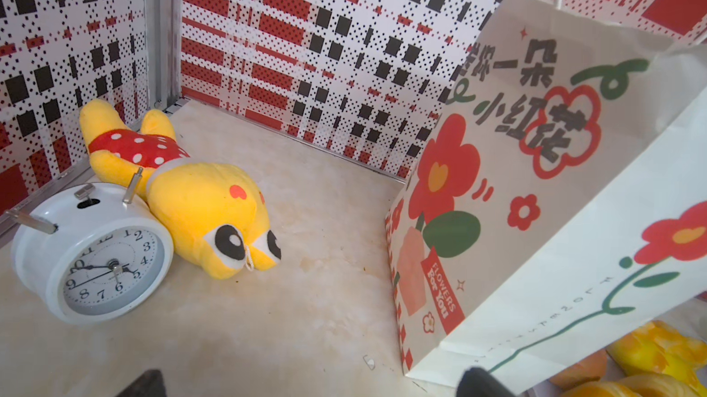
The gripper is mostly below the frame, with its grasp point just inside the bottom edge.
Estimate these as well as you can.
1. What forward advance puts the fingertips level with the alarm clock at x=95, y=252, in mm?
106
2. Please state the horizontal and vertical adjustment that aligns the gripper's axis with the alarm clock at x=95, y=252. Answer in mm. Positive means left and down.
140, 21
